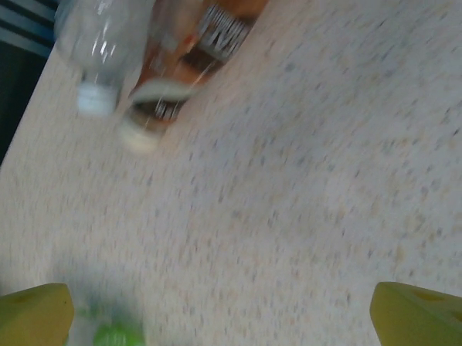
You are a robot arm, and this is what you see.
- If the gripper ignored the item closer to the image's bottom edge, which of the green cap at column 118, row 340 or the orange-labelled bottle at column 200, row 52 would it pick?
= the orange-labelled bottle
- If the lens is focused on the green cap at column 118, row 340, should I tell the photographer to turn the focus farther or nearer to sharpen the orange-labelled bottle at column 200, row 52?
= nearer
- In the camera's view, would moving the gripper a little to the left bring it sideways nearer to the green cap at column 118, row 340?
= yes
- Turn the image upside down: which of the green cap at column 118, row 340 or the orange-labelled bottle at column 200, row 52 would now appear lower?
= the orange-labelled bottle
- Numbering them 1 and 2 from the right in this photo, which gets number 1, the green cap at column 118, row 340 or the orange-labelled bottle at column 200, row 52?
= the orange-labelled bottle
